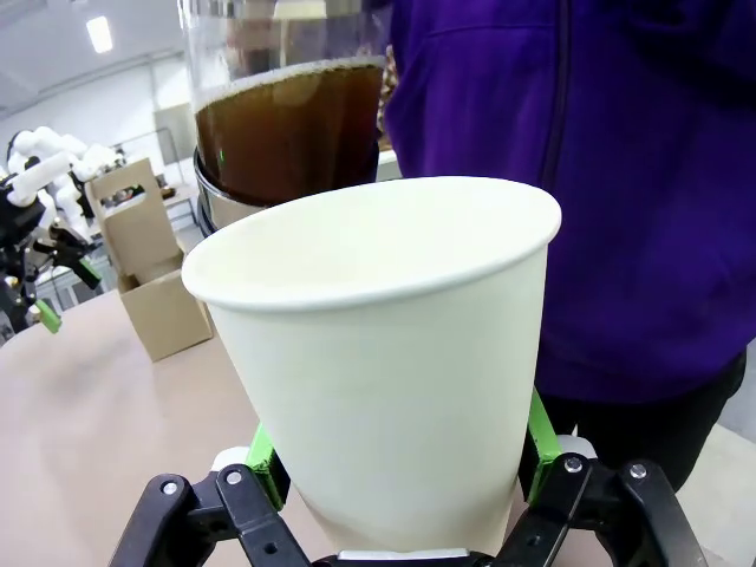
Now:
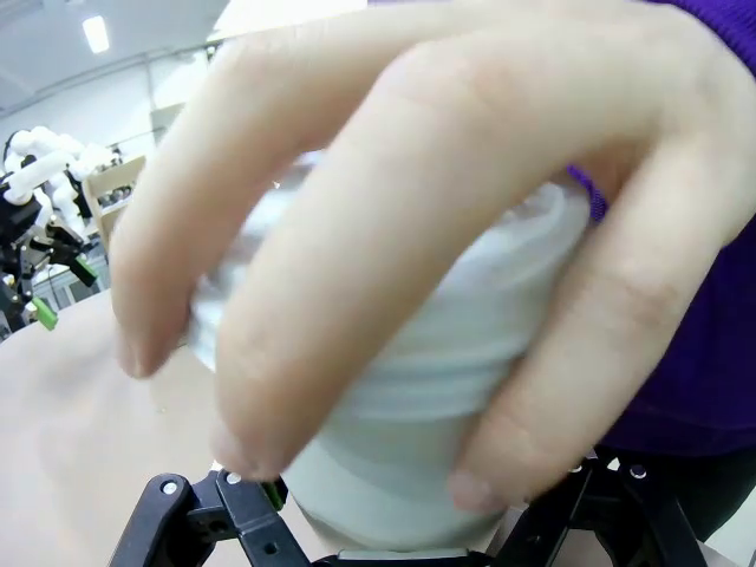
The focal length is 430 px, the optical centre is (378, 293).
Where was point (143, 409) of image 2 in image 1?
[148, 412]
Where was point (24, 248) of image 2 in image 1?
[27, 250]
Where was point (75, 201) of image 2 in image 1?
[78, 201]
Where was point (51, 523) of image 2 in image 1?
[55, 529]
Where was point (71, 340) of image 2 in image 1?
[75, 342]
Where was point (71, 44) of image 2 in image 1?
[74, 44]
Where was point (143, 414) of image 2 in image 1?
[148, 417]
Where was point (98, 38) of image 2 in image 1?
[102, 38]
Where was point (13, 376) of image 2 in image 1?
[16, 378]
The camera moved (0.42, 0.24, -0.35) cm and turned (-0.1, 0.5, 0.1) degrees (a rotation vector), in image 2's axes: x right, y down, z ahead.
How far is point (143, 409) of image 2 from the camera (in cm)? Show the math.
Match in image 1: (148, 412)
Lens distortion: too large to triangulate
Depth by eye ≈ 36.3 cm
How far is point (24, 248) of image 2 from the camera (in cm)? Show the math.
Match in image 1: (27, 250)
Lens distortion: too large to triangulate
Depth by eye ≈ 35.7 cm
